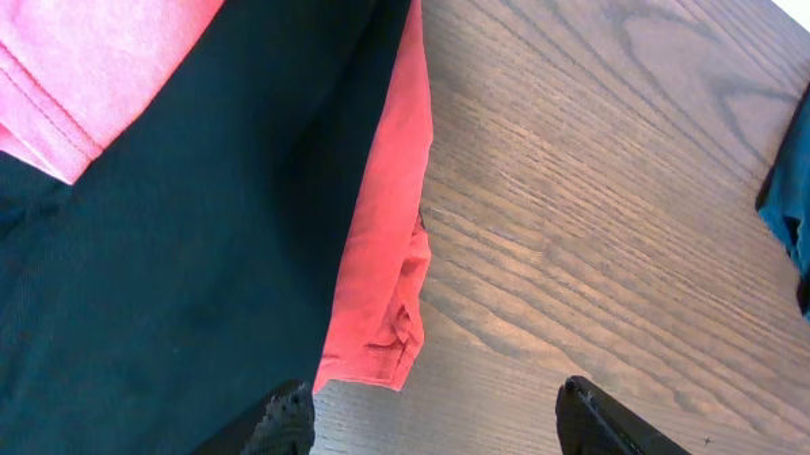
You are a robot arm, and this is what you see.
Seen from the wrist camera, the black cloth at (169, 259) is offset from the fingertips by 4.5 inches left.
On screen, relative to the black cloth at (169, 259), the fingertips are lower.
